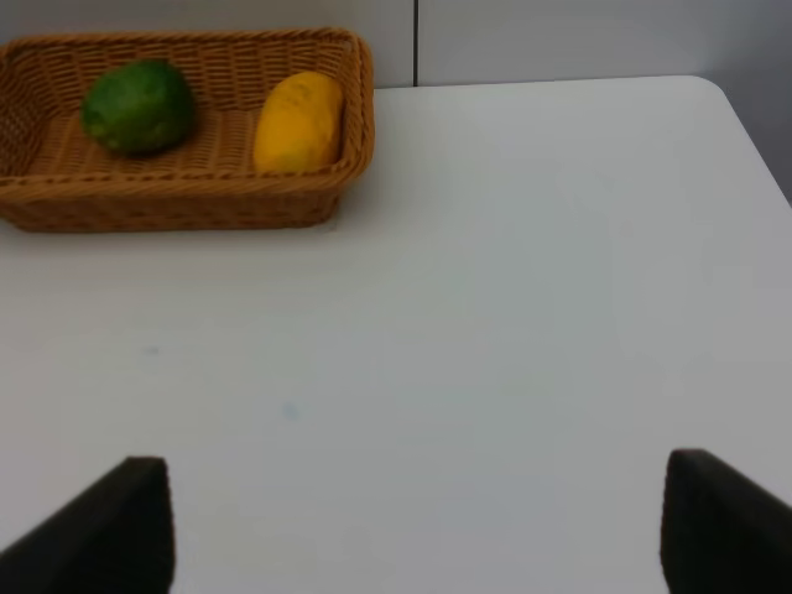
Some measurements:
How far should the end effector advance along its axis to be level with the tan basket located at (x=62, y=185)? ~14.6 inches
Which way should I jog the tool to line it up with the tan basket, left or right? left
